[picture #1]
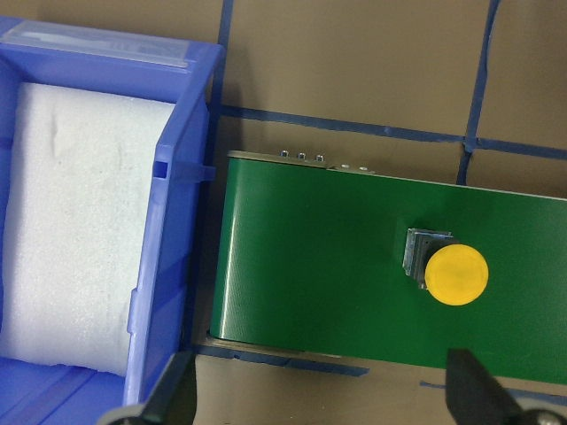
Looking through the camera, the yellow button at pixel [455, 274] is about 10 in away.
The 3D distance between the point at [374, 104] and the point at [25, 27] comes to 12 in.
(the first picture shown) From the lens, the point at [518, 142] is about 15 in away.
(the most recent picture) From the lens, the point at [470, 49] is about 15 in away.
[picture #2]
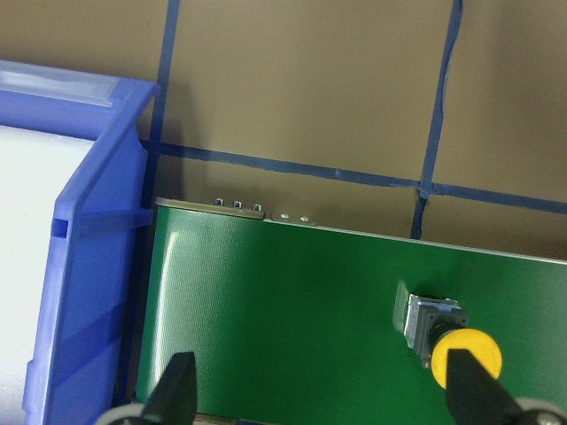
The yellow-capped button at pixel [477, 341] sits 9 in from the camera.
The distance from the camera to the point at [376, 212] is 14 in.
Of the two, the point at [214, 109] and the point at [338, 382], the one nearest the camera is the point at [338, 382].
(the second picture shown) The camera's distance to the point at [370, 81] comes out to 14 in.
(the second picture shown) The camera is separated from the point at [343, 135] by 14 in.
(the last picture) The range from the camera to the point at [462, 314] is 11 in.
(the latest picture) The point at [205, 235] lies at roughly 12 in from the camera.
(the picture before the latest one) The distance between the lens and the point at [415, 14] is 15 in.
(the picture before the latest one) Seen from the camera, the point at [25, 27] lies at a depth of 13 in.
